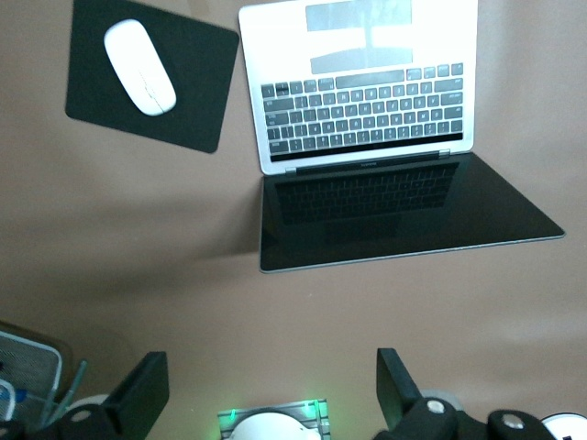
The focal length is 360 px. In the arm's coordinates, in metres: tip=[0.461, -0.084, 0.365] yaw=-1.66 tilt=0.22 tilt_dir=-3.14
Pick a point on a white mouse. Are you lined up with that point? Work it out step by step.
White mouse: at (139, 69)
Going straight down, the gripper lands at: (282, 205)
Error right in the picture ≈ -0.175 m
Error up in the picture ≈ 0.163 m
Picture right, in the arm's axes = (cos(yaw), sin(yaw)) = (cos(-1.66), sin(-1.66)) = (-0.089, -0.996)
Picture up, in the arm's axes = (-sin(yaw), cos(yaw)) = (0.996, -0.089)
Move = error right × picture right + error up × picture up = -0.175 × (-0.089, -0.996) + 0.163 × (0.996, -0.089) = (0.178, 0.160) m
Target = tip + move = (0.461, -0.084) + (0.178, 0.160) = (0.639, 0.076) m
Distance to move = √(0.178² + 0.160²) = 0.239 m
Lined up (within 0.02 m)? 0.239 ≥ 0.02, so no
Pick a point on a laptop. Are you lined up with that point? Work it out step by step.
Laptop: at (361, 84)
Going straight down, the gripper lands at: (282, 205)
Error right in the picture ≈ 0.109 m
Error up in the picture ≈ 0.141 m
Picture right, in the arm's axes = (cos(yaw), sin(yaw)) = (cos(-1.66), sin(-1.66)) = (-0.089, -0.996)
Picture up, in the arm's axes = (-sin(yaw), cos(yaw)) = (0.996, -0.089)
Move = error right × picture right + error up × picture up = 0.109 × (-0.089, -0.996) + 0.141 × (0.996, -0.089) = (0.131, -0.121) m
Target = tip + move = (0.461, -0.084) + (0.131, -0.121) = (0.592, -0.205) m
Distance to move = √(0.131² + (-0.121)²) = 0.178 m
Lined up (within 0.02 m)? 0.178 ≥ 0.02, so no
